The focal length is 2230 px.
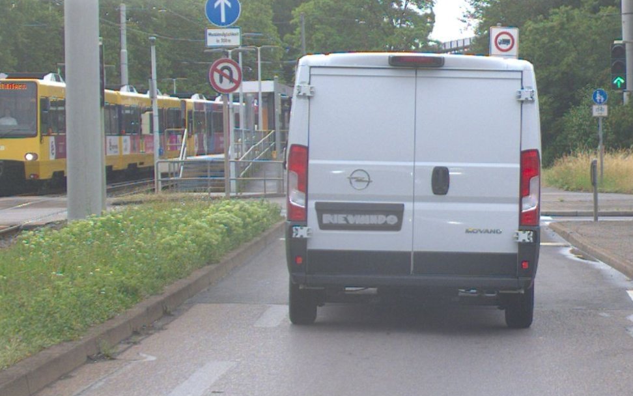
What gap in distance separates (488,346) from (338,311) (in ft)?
4.05

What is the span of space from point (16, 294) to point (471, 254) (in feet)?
11.3

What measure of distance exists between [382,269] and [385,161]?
2.69 feet

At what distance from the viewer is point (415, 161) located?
668 inches

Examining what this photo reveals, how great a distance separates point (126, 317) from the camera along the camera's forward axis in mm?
16727

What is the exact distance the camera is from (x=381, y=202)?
17.0m

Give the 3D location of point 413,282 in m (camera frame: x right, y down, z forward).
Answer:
(0.74, 0.64, 16.94)

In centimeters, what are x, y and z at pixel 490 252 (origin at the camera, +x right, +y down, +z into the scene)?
(132, 41, 1696)

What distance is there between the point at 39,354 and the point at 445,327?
194 inches

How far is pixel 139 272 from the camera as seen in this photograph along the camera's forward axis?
1897 centimetres

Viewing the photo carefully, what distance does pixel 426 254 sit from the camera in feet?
55.7

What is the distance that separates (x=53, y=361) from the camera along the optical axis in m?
13.5

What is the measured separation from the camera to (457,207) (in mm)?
16968

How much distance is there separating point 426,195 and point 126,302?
2.44m

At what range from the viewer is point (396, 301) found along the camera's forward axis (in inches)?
704

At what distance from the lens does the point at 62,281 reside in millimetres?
19205

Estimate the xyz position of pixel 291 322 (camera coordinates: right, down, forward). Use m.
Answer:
(-0.20, 0.99, 17.87)
